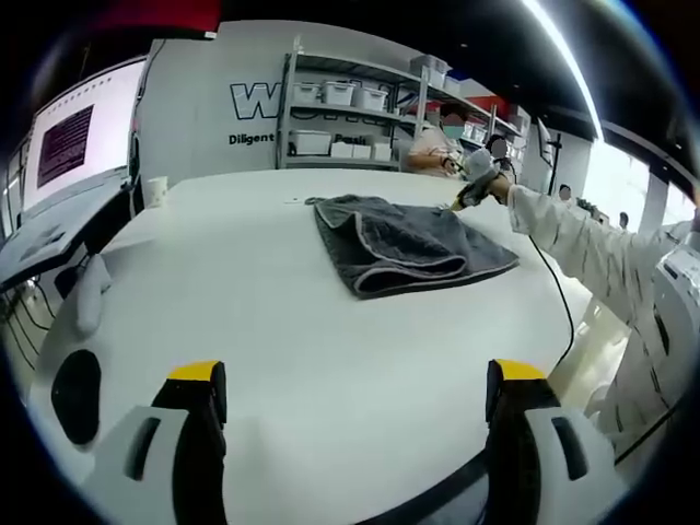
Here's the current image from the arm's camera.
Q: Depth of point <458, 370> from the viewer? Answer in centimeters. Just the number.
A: 17.0
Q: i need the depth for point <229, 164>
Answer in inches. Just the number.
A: 56.5
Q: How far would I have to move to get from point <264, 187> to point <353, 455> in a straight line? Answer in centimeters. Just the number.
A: 70.2
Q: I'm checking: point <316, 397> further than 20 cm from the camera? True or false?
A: False
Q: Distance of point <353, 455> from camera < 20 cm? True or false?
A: True
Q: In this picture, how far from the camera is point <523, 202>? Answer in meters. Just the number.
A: 0.373
